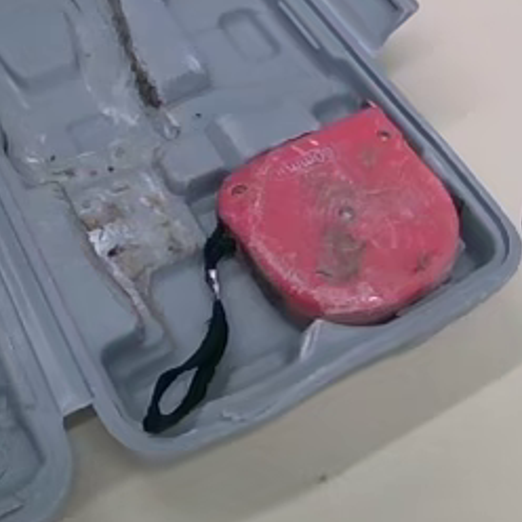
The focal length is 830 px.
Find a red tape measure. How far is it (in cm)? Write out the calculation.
Pixel: (342, 219)
Edges: (290, 141), (404, 310)
Size in pixels = sqrt((404 - 290)**2 + (310 - 141)**2) = 204 px
Real size ~ 5.8 cm
Depth = focal length * real size / size in pixels = 830 * 5.8 / 204 = 23.6 cm
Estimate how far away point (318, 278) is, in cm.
21.3
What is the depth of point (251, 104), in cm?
26.3
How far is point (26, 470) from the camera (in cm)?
19.1
